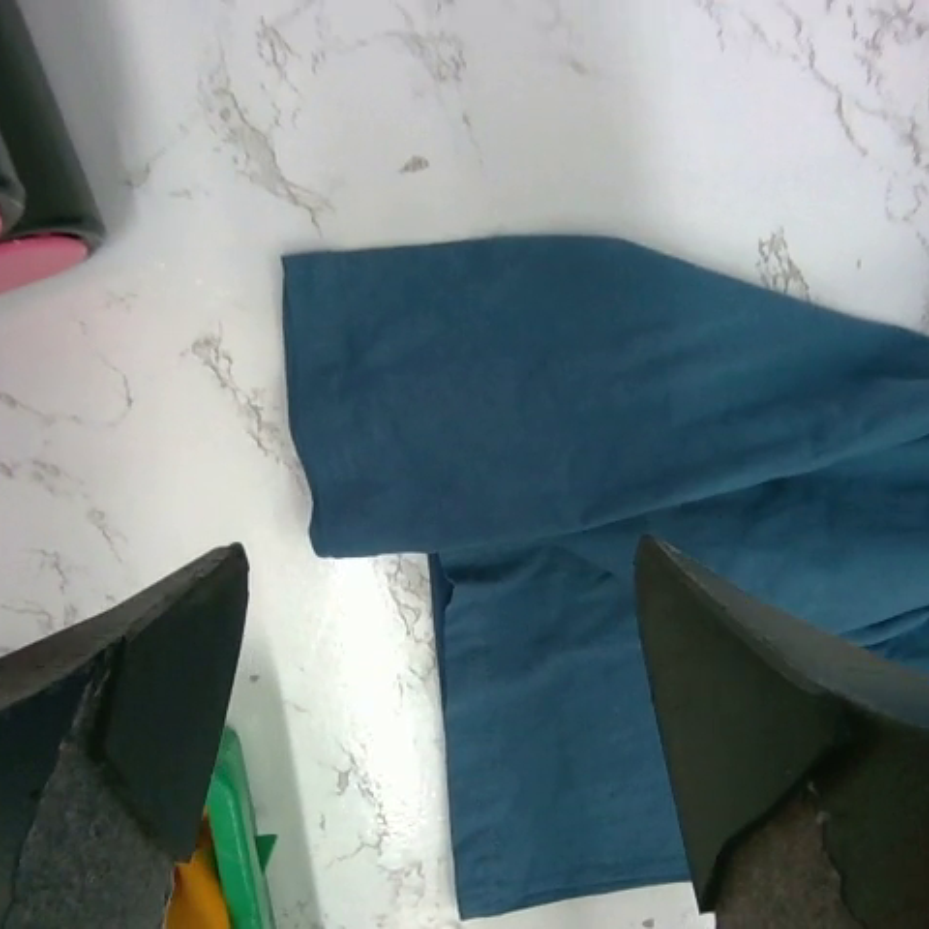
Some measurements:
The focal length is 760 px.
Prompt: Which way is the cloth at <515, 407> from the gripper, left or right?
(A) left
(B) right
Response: (B) right

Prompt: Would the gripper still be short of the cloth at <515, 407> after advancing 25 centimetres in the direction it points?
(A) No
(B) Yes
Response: (A) No

